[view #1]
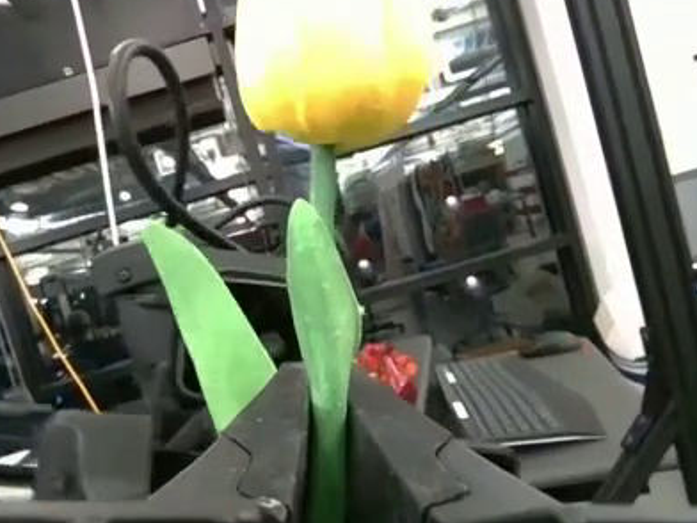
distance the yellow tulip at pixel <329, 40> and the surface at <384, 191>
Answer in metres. 3.4
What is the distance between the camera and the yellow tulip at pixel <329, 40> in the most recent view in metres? 0.1
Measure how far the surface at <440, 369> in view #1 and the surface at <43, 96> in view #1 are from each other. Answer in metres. 2.5
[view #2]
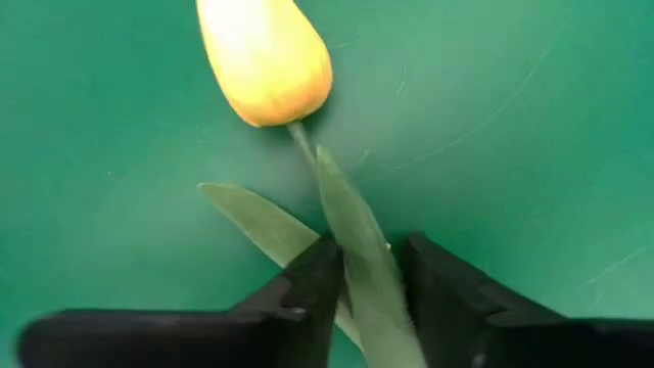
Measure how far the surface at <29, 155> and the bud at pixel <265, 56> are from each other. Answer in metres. 0.1
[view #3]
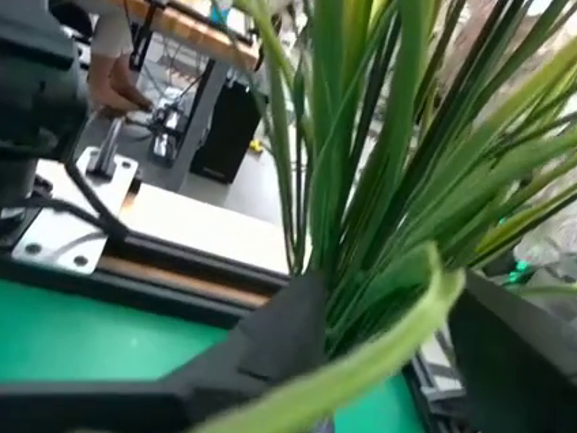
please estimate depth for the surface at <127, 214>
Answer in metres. 0.4
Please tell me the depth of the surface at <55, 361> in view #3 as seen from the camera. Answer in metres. 0.3
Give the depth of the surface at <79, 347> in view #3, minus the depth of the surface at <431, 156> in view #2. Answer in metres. 0.2
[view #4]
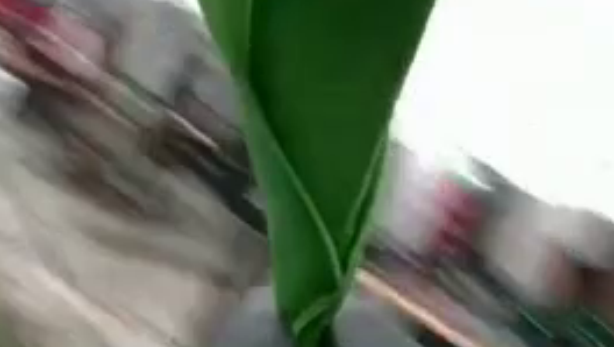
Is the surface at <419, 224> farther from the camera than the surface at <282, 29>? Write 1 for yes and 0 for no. 1
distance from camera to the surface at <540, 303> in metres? 3.9
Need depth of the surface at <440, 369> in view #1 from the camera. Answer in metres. 1.2
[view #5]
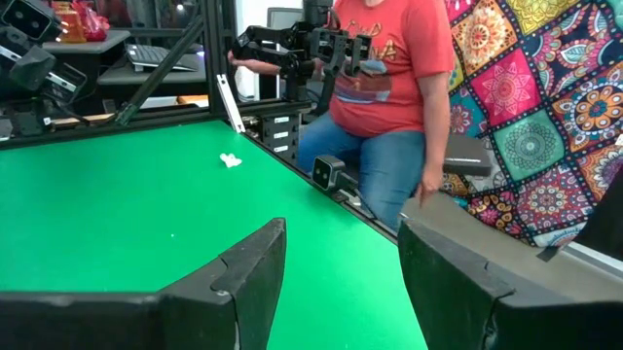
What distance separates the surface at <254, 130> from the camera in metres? 0.9
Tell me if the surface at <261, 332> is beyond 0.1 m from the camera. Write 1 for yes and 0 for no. 0
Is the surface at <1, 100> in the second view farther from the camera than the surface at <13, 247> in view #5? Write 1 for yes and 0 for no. 0
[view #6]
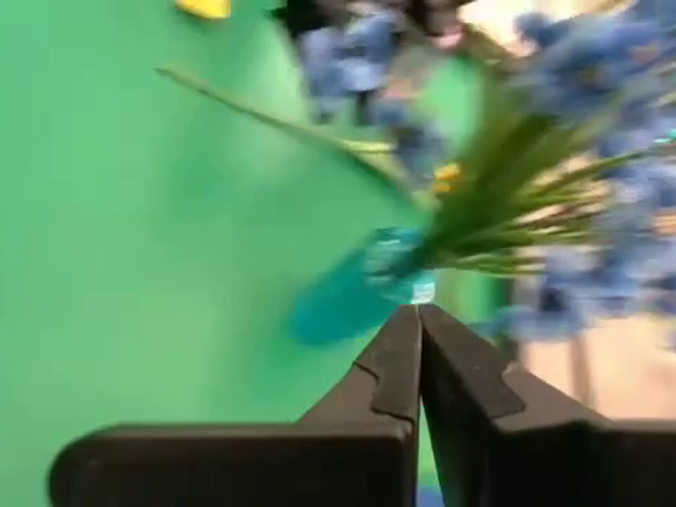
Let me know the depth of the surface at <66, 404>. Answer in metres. 0.3
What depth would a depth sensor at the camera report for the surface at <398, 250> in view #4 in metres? 3.9
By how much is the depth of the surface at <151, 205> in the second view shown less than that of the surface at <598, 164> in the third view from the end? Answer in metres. 3.9
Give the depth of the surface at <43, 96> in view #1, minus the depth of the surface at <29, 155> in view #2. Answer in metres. 2.7
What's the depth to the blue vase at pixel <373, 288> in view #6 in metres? 0.3
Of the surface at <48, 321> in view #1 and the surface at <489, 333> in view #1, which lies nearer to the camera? surface at <48, 321> in view #1
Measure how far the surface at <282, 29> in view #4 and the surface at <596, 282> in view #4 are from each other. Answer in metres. 4.2
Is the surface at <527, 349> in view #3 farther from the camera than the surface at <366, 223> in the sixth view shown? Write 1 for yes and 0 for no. 0
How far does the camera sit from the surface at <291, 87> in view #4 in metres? 0.1
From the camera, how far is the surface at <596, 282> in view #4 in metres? 4.0
